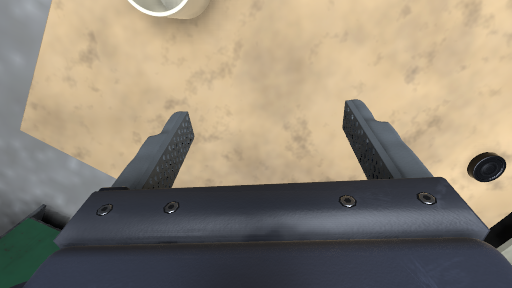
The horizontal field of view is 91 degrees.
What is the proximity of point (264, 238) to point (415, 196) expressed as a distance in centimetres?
4.3

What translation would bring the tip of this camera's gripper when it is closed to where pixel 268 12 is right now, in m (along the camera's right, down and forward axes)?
(0.010, -0.160, 0.173)

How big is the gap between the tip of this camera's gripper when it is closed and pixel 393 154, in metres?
0.080

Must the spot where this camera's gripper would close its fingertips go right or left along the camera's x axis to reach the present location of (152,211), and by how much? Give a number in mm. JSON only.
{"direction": "left", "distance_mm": 36}

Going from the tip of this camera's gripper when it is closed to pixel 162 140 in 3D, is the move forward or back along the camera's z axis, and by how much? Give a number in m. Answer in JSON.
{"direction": "back", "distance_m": 0.032}

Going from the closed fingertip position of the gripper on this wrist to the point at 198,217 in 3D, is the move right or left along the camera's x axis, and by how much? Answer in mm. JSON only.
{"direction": "left", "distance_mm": 22}

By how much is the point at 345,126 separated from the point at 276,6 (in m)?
0.249

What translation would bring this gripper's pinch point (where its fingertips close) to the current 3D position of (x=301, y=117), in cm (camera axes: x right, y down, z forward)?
(6.5, -2.5, 22.9)

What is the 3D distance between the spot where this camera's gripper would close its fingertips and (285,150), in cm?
25.8

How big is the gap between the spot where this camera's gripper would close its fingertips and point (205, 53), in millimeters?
241

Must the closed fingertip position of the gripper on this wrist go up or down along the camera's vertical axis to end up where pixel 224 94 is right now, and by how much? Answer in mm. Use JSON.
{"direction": "up", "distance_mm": 59}

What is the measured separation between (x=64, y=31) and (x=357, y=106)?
41.5 cm

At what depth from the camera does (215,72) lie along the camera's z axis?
370mm

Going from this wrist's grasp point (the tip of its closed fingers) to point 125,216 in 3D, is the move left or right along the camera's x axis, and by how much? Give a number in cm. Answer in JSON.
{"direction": "left", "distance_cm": 4.4}

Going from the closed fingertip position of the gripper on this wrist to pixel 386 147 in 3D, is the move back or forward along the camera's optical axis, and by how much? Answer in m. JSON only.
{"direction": "back", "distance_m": 0.054}

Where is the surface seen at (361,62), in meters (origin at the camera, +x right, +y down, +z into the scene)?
(0.149, -0.115, 0.356)

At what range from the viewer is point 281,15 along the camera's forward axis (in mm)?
337

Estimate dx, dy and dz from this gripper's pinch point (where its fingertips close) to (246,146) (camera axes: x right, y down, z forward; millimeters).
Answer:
(-22, 20, 253)

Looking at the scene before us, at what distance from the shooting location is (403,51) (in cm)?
34.8

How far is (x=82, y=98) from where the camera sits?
1.295ft
